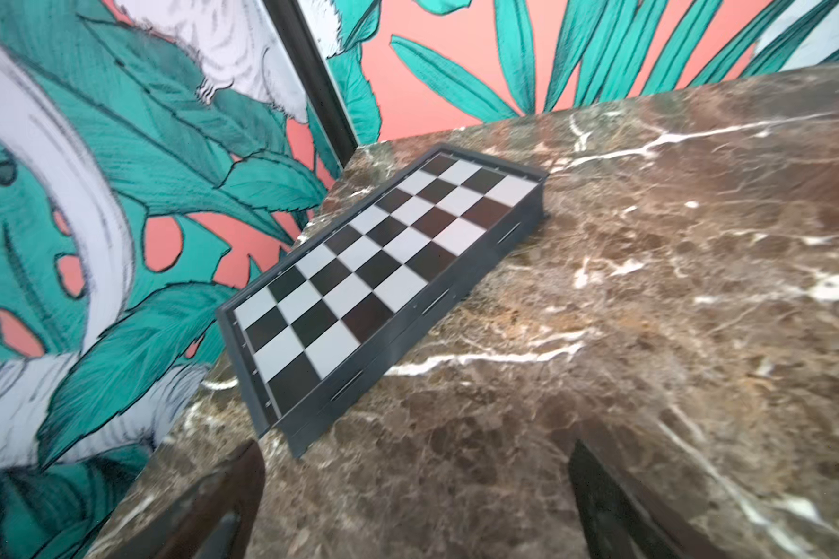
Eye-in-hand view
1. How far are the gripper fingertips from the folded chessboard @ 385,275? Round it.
14 centimeters
